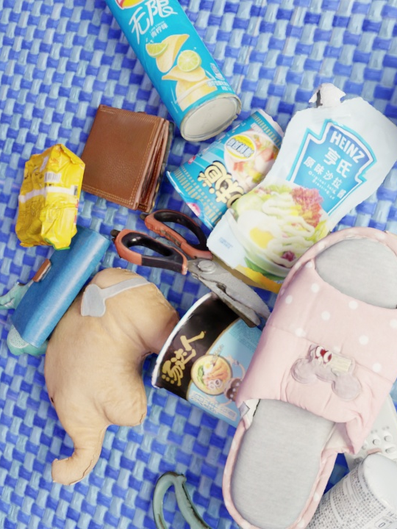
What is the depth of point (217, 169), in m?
0.601
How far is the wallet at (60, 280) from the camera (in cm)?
71.5
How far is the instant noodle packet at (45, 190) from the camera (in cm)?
73.4
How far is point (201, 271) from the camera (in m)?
0.629
